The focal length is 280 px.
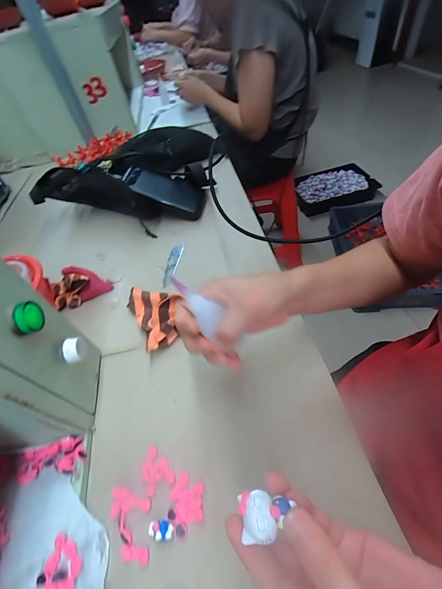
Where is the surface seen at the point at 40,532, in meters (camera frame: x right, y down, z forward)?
(-0.160, 0.212, 0.242)

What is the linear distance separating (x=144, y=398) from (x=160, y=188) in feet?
1.23

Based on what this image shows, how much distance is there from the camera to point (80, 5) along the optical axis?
0.75 meters

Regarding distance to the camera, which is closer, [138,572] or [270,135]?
[138,572]

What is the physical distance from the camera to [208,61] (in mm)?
1423

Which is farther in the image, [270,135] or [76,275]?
[270,135]

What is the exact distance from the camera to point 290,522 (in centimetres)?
15.5

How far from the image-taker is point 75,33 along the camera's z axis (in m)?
0.67

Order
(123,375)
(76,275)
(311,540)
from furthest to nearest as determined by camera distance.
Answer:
(76,275)
(123,375)
(311,540)

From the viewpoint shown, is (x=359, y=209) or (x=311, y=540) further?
(x=359, y=209)

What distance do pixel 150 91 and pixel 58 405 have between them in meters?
1.36

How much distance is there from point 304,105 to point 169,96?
1.852 feet

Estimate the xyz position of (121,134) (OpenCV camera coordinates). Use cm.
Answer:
(-27.7, -44.6, 76.5)

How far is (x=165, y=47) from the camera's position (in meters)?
1.82

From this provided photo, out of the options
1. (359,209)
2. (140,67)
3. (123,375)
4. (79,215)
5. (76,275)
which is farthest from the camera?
(359,209)

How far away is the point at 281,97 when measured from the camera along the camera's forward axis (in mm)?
805

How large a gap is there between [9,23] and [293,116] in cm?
102.7

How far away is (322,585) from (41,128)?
121.0 centimetres

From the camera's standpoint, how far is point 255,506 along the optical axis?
0.550 ft

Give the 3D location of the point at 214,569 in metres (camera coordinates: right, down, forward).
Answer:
(-0.006, 0.227, 0.228)

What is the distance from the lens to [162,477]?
10.49 inches

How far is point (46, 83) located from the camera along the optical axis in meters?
0.73

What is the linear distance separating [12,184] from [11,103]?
26.6cm
